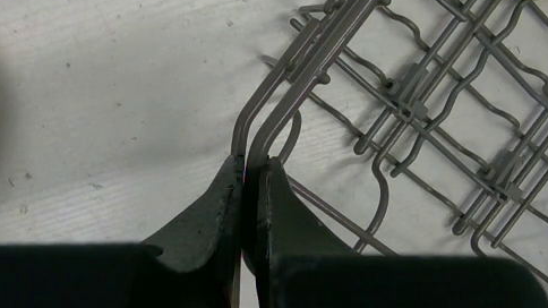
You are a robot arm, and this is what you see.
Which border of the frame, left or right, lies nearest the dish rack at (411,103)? right
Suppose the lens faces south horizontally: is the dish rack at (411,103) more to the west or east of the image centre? west
